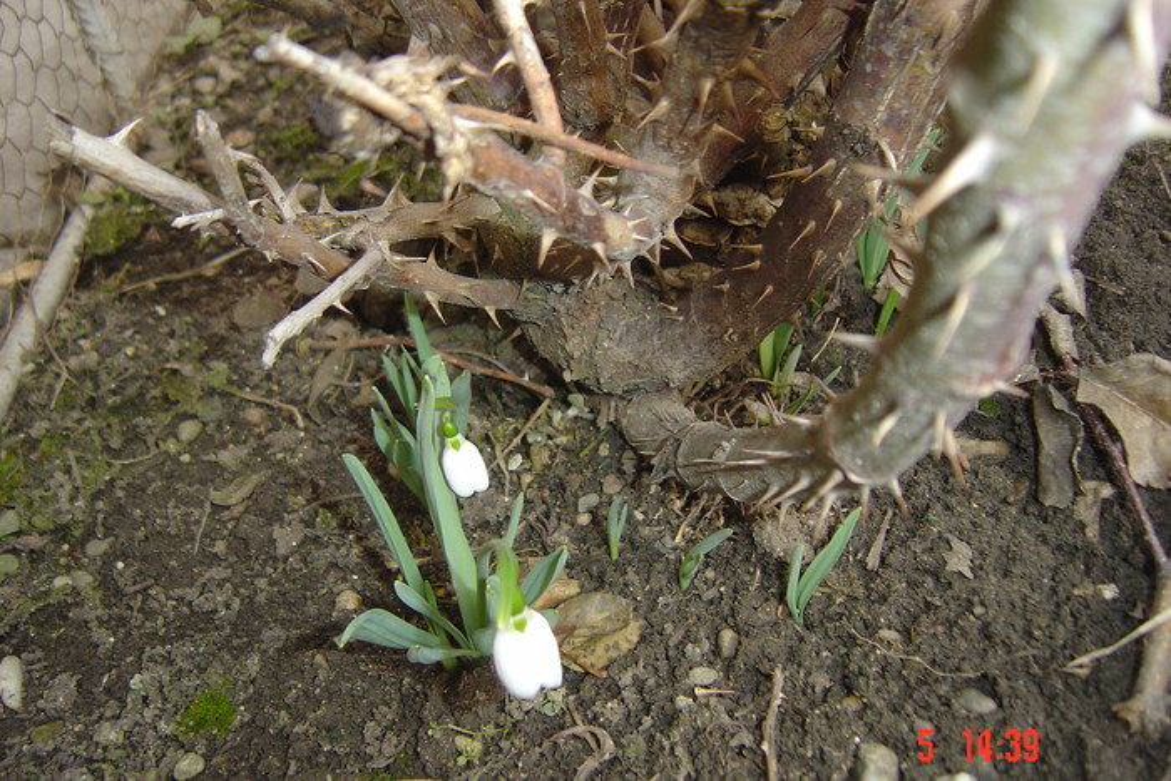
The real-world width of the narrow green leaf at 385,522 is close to 0.6 cm.
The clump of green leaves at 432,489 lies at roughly 38.7 cm from the camera.
